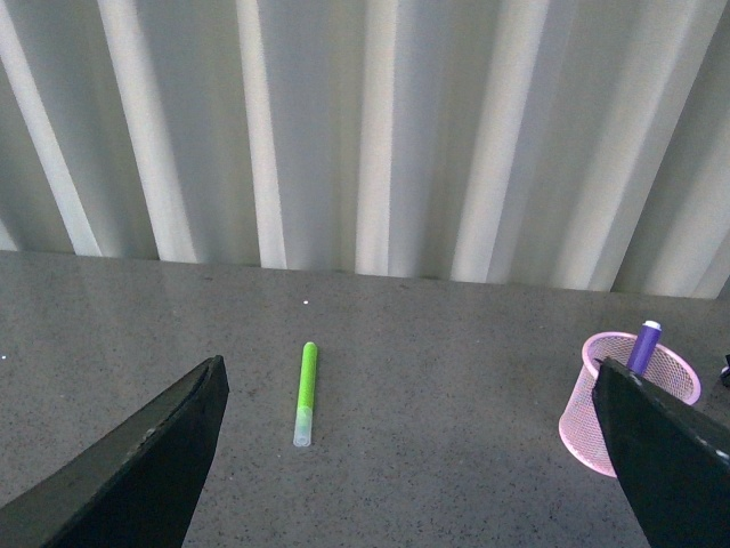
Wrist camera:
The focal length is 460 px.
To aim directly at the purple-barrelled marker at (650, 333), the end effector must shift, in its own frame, down.
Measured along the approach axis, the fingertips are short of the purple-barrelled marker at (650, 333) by 24.1 cm.
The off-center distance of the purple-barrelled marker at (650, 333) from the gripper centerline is 24.2 cm right.
